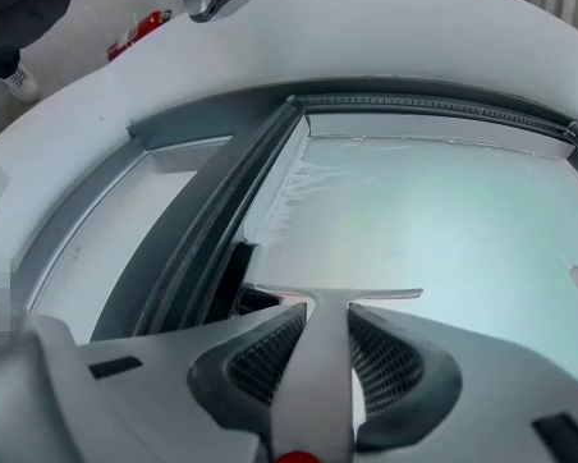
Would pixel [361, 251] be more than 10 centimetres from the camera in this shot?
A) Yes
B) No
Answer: A
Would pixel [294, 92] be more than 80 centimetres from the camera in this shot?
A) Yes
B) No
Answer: B
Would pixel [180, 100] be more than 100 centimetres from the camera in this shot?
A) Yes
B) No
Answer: B
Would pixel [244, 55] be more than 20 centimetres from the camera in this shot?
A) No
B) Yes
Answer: B
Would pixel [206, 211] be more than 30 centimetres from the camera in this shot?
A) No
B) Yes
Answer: A
